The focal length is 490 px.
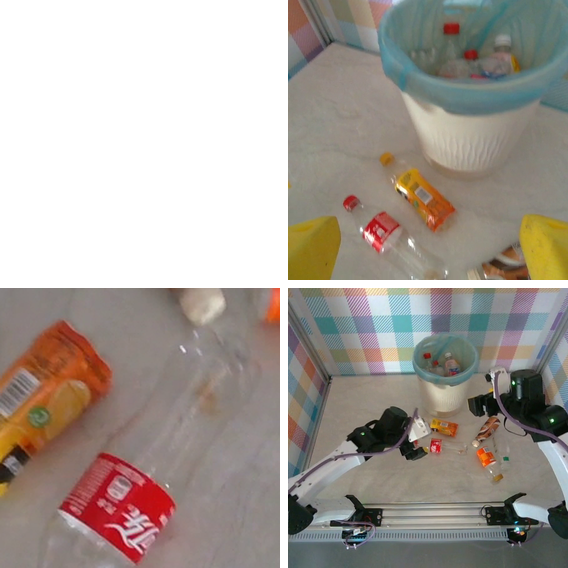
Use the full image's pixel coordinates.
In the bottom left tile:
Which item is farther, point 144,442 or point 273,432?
point 273,432

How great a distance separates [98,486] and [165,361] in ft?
0.47

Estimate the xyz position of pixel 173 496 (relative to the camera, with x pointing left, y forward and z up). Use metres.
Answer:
(-0.022, 0.335, -0.046)

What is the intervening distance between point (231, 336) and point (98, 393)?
0.12 meters

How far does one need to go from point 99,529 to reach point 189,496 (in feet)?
0.29

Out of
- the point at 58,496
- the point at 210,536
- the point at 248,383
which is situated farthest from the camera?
the point at 248,383

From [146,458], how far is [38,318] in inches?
7.19

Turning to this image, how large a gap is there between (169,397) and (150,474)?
8.4cm

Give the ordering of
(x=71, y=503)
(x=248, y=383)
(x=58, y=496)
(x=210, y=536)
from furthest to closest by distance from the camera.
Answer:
(x=248, y=383) → (x=58, y=496) → (x=210, y=536) → (x=71, y=503)

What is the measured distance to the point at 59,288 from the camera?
439mm

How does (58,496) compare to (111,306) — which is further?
(111,306)

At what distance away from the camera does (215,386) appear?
381mm

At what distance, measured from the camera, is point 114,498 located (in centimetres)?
28.7

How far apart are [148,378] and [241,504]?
12.2cm

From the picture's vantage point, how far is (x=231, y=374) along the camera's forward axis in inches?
15.13

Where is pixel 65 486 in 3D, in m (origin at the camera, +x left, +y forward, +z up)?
(0.055, 0.358, -0.043)

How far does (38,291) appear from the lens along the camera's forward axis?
440mm

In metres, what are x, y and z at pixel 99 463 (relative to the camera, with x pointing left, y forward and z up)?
(0.025, 0.304, -0.022)

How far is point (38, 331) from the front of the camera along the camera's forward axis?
421 millimetres

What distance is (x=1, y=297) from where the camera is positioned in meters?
0.44

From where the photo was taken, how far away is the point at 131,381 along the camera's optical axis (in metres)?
0.39

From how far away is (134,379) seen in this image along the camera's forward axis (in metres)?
0.39
